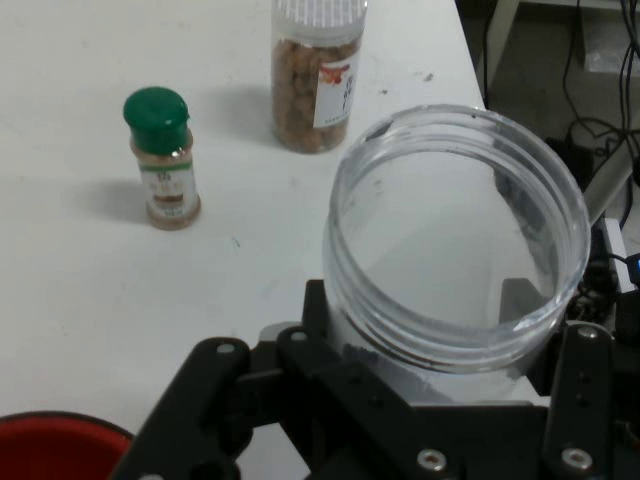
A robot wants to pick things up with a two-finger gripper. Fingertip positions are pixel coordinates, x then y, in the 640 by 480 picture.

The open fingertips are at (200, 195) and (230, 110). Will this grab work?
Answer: No

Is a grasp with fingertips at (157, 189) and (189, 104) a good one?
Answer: Yes

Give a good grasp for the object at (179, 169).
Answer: [[112, 150], [210, 136]]

